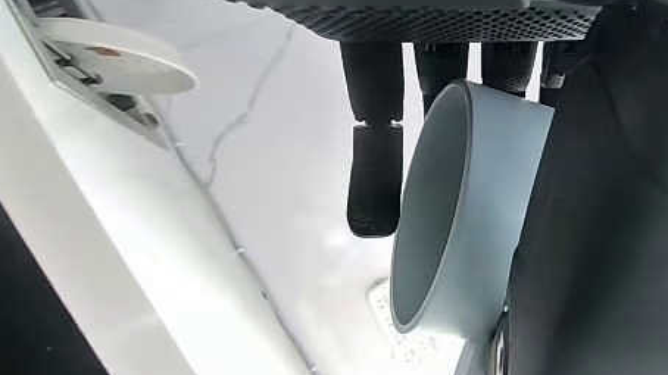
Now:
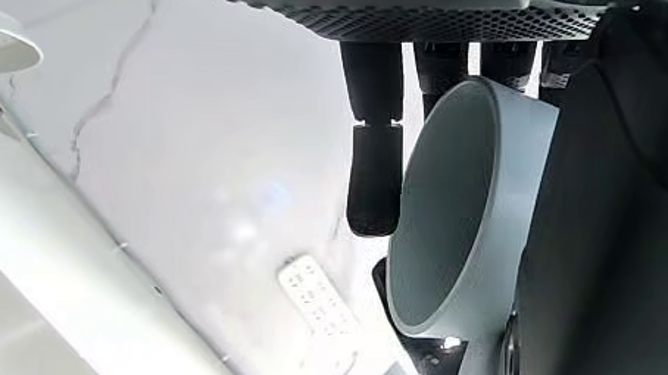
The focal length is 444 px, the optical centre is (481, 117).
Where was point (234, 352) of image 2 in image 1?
[322, 364]
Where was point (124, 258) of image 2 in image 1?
[239, 262]
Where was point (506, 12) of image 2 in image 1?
on the gripper
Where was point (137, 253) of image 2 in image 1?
[251, 259]
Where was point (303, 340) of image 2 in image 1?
[384, 363]
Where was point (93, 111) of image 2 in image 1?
[230, 126]
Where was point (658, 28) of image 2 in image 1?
on the gripper
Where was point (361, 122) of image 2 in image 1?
on the gripper
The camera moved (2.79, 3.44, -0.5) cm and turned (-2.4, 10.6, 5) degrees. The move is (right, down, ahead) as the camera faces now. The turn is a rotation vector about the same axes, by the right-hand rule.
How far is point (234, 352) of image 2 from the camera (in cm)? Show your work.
Match in image 1: (322, 364)
Lens distortion: small
Without the rotation = (322, 364) rotated by (2.4, -10.6, -5) degrees = (251, 377)
Shift in y = 377 - 352 = 25 px
Pixels from centre = 377 - 117 = 260 px
Depth = (focal length * move down - pixels from centre * move ahead) / shift = (444 * 3.44 - 260 * (-0.5)) / 25 = (1527.36 - (-130)) / 25 = 1657.36 / 25 = 66.3 cm
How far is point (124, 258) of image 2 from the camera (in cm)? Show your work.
Match in image 1: (239, 262)
Lens distortion: small
Without the rotation = (239, 262) rotated by (2.4, -10.6, -5) degrees = (139, 285)
Shift in y = 285 - 258 = 27 px
Pixels from centre = 285 - 117 = 168 px
Depth = (focal length * move down - pixels from centre * move ahead) / shift = (444 * 3.44 - 168 * (-0.5)) / 27 = (1527.36 - (-84)) / 27 = 1611.36 / 27 = 59.7 cm
